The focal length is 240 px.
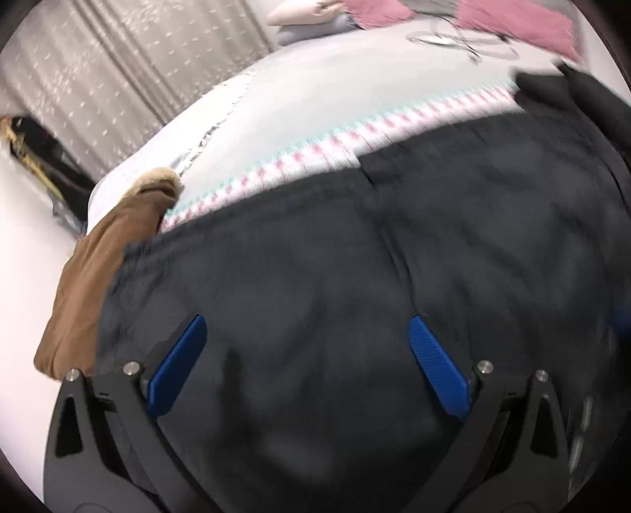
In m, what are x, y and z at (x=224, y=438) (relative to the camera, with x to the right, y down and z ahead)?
(-0.044, 0.102, 0.097)

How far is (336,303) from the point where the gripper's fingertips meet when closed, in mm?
19

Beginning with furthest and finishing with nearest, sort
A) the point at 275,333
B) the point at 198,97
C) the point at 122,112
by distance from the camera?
the point at 198,97 > the point at 122,112 > the point at 275,333

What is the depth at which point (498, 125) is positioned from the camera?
0.200m

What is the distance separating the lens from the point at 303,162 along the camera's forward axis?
0.328 m

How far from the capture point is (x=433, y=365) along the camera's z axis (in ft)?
0.263

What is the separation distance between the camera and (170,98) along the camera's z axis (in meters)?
1.432

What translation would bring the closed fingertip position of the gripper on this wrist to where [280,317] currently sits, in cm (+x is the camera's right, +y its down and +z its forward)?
(-1.5, 0.5, 0.8)

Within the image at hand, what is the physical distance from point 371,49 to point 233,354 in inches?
36.95

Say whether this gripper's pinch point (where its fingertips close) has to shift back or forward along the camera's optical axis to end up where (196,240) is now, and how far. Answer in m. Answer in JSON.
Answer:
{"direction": "forward", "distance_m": 0.076}

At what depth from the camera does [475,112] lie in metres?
0.267

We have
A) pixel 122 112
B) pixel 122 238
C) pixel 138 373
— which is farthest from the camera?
pixel 122 112

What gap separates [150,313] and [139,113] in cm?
197.3

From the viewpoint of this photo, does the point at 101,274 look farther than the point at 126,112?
No

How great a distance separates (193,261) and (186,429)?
13.3 centimetres

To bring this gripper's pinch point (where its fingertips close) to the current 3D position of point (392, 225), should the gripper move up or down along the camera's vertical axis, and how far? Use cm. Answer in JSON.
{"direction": "up", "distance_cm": 5.1}

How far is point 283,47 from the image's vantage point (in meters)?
1.145

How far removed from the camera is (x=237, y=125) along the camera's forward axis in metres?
0.525

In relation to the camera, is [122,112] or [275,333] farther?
[122,112]

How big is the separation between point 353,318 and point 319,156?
255 mm

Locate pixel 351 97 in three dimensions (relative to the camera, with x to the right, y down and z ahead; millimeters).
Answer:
(90, -302, 410)

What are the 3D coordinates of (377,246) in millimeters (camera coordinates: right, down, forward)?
(46, -2, 154)

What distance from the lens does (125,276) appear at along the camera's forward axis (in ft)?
0.656

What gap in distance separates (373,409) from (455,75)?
60.9 cm

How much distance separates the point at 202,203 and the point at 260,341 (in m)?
0.307

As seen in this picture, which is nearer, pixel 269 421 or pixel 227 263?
pixel 269 421

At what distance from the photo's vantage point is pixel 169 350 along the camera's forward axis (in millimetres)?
78
